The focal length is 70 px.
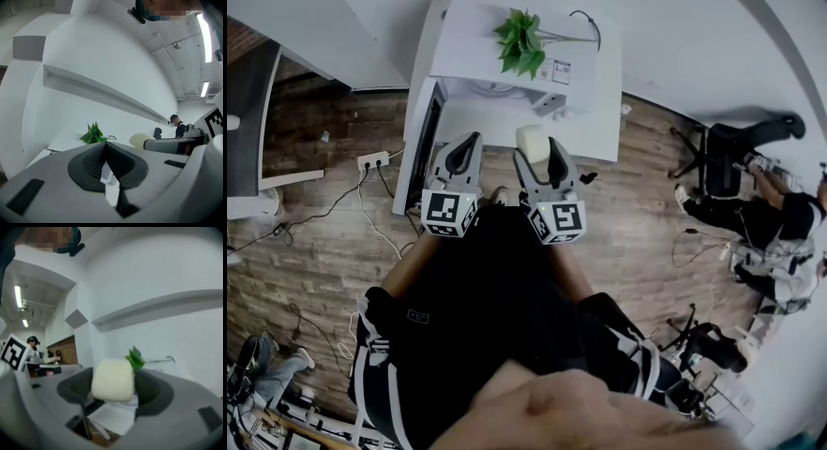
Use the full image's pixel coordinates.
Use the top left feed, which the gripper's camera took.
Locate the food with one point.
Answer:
(141, 141)

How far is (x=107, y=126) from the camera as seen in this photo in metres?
0.79

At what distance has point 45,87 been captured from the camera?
43.8 cm

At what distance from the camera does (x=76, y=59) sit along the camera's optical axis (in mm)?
443

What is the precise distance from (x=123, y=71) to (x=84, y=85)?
1.618 feet

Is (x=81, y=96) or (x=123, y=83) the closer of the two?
(x=81, y=96)

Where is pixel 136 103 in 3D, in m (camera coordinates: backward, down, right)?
(-0.965, -0.114, 0.372)

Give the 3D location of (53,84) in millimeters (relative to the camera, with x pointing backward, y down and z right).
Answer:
(-476, -270, -566)

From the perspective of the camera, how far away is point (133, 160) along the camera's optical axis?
58 mm

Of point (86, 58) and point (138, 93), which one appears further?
point (138, 93)

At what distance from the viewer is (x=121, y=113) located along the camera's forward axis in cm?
90.1

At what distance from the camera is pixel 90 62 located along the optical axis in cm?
50.6

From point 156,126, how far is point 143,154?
6.025ft

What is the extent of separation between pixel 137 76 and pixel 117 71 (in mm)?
368

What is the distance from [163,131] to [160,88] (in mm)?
1404

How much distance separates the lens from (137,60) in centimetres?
89.1

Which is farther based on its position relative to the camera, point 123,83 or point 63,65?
point 123,83

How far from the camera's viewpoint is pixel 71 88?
1.887 feet
